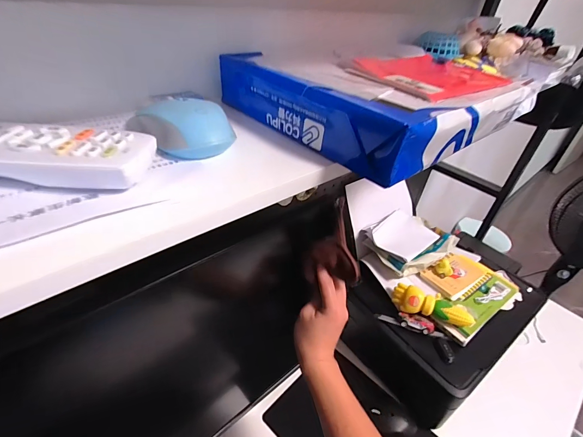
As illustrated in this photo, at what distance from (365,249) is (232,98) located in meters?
0.475

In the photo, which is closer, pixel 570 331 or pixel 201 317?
pixel 201 317

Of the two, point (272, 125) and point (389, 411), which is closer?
point (272, 125)

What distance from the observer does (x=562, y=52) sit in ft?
2.148

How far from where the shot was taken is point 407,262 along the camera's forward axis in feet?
2.075

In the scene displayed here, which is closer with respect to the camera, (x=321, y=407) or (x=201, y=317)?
(x=321, y=407)

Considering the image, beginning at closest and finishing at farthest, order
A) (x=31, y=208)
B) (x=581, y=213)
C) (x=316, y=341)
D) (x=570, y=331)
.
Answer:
1. (x=31, y=208)
2. (x=316, y=341)
3. (x=570, y=331)
4. (x=581, y=213)

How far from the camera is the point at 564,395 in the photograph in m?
0.702

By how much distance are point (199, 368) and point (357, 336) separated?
0.324 metres

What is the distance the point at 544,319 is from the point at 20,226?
1027 millimetres

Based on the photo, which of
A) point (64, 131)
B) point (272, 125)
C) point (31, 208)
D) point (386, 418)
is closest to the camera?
point (31, 208)

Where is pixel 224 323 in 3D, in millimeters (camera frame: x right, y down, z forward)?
(-133, 208, 648)

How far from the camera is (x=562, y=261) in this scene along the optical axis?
1.278 m

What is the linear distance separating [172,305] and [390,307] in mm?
424

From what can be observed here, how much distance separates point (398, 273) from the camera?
25.10 inches

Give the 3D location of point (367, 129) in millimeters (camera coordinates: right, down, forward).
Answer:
(55, -64, 237)

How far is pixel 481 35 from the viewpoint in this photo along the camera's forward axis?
53.3cm

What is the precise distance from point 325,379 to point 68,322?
0.438 metres

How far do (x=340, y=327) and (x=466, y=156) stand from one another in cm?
109.1

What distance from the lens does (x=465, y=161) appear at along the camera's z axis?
1236mm

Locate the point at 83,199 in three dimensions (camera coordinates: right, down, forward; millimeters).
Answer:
(-123, -11, 195)

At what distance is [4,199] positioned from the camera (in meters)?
0.189

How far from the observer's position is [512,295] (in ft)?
2.254
